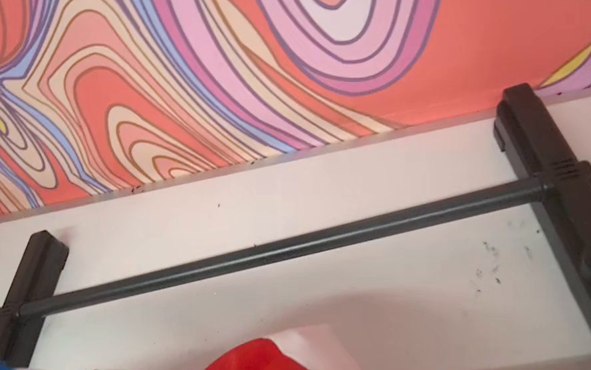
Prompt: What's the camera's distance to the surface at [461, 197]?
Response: 39.5 cm

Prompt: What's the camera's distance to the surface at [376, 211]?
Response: 46.0 cm

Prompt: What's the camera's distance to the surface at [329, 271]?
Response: 42.3 cm

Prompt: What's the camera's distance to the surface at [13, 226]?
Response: 66.8 cm

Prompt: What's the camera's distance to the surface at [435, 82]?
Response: 51.8 cm

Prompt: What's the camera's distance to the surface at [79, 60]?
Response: 54.0 cm

